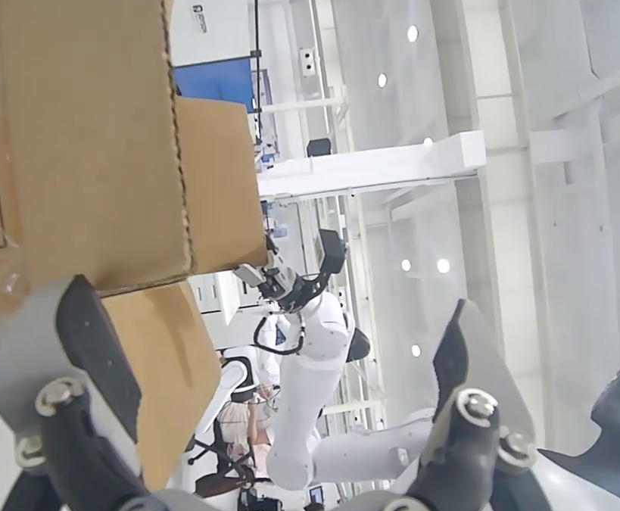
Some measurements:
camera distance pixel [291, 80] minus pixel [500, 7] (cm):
134
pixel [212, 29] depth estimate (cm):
341
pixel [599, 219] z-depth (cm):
446
